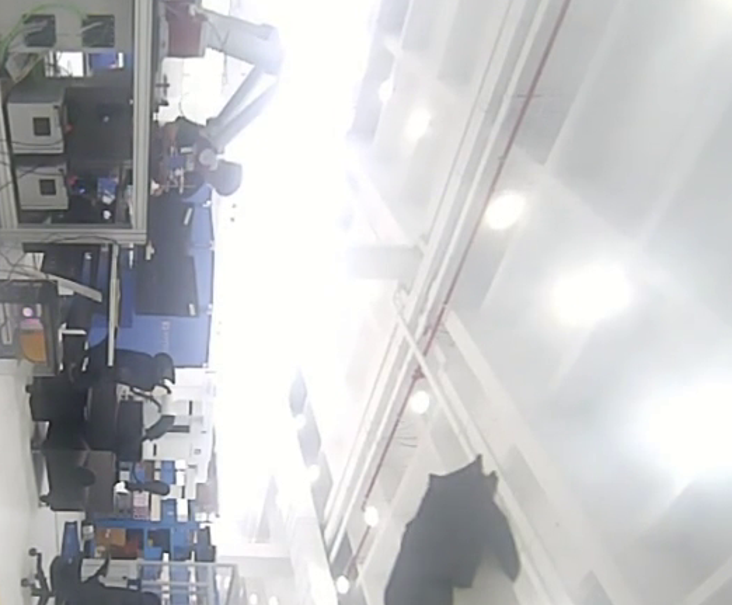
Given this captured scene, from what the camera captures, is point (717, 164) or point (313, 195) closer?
point (717, 164)

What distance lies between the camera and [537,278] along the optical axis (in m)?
7.373

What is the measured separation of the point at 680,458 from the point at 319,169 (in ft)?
13.174

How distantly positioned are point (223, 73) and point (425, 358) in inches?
189.91

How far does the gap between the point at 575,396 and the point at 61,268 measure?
5125 mm

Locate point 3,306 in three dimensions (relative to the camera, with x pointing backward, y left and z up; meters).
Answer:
(-2.908, 1.801, 0.042)

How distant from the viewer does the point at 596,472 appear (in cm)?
673.5

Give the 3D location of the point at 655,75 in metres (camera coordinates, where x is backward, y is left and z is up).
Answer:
(-6.605, -1.961, 1.582)

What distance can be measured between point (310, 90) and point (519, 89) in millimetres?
1919

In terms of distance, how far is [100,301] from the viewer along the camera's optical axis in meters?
3.387

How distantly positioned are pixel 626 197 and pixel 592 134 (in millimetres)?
704

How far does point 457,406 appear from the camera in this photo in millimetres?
7831

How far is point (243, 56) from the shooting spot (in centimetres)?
379.4

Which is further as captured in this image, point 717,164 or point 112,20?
point 717,164

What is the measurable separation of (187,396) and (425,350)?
3.493 m

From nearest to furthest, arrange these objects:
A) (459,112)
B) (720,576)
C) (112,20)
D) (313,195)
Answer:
(112,20) → (720,576) → (313,195) → (459,112)

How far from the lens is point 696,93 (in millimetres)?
6326

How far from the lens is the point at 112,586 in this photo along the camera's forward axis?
172.01 inches

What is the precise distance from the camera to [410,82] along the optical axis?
26.836ft

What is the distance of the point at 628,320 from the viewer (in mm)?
6568

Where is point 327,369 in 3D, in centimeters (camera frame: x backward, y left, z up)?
(-822.5, 49.5, -84.6)

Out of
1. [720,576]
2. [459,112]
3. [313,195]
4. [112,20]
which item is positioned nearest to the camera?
[112,20]

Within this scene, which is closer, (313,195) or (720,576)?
(720,576)
